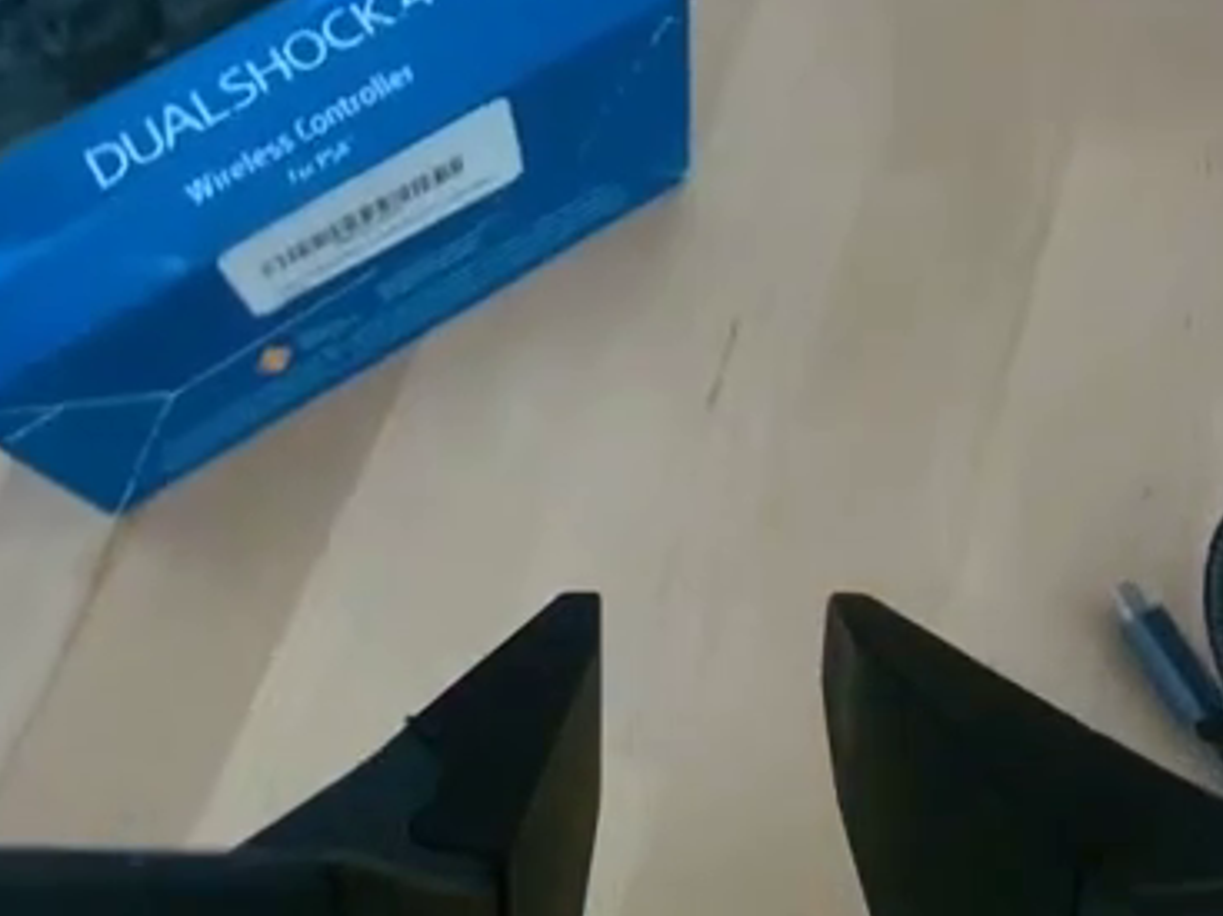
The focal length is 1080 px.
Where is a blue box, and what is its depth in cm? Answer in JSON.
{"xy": [378, 151], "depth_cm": 21.5}
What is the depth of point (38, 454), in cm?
22.5
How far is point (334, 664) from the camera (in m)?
0.247
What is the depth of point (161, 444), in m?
0.248
